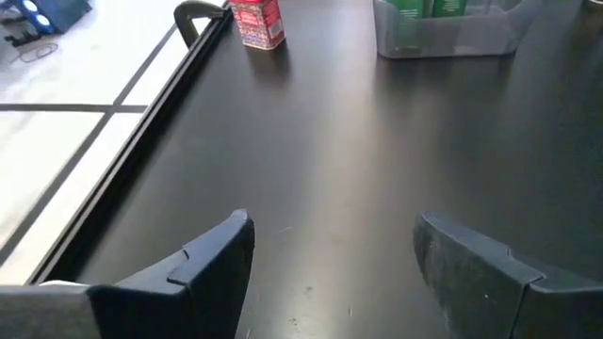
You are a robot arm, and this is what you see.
To line up with the red container at (265,24), the gripper should sidestep left.
direction to move the smooth translucent plastic bin at (484,33) to reach the red container at (265,24), left or right: left
